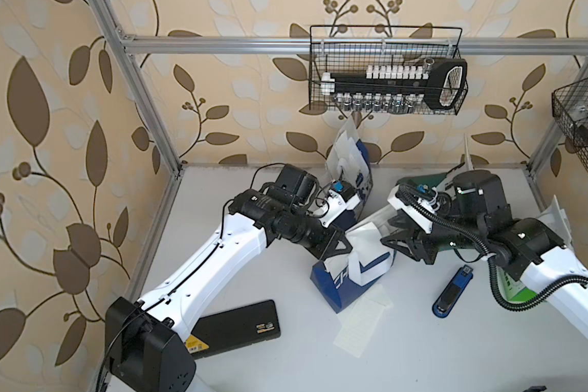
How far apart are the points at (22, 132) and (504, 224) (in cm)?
83.0
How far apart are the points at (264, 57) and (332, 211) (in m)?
0.510
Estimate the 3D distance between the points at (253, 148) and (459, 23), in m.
0.686
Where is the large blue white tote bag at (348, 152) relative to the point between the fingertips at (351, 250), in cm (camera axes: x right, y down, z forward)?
0.5, -23.2, 24.3
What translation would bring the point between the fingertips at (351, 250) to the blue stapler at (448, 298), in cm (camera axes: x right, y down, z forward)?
25.2, 14.2, 17.5
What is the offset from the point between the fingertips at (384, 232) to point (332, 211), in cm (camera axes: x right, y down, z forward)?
-9.9, -4.1, -2.7
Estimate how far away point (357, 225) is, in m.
0.749
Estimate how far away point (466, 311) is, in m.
0.925
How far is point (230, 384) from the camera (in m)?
0.866
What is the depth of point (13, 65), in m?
0.652
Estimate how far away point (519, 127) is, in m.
1.138
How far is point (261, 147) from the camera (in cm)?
120.5
